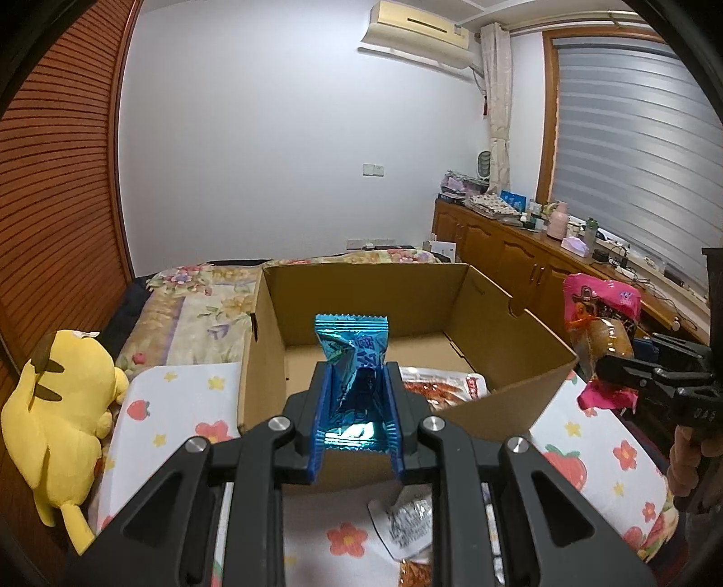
Tell me the distance from the viewpoint to the spot at pixel (211, 323).
A) 22.0 in
B) 14.6 in
C) 9.7 in
D) 33.2 in
D)
So how far away from us is the spot at pixel (377, 331) in this picture?
A) 2.5 in
B) 5.0 in
B)
I'm trying to figure out if the spot at pixel (182, 375) or the spot at pixel (550, 139) is closer to the camera. Which?
A) the spot at pixel (182, 375)
B) the spot at pixel (550, 139)
A)
I'm trying to figure out if the spot at pixel (468, 416) or the spot at pixel (272, 190) is closer to the camera. Which?
A) the spot at pixel (272, 190)
B) the spot at pixel (468, 416)
B)
What depth does the camera see the spot at pixel (436, 205) at?
A) 407.1 in
B) 87.3 in
C) 188.5 in
B)
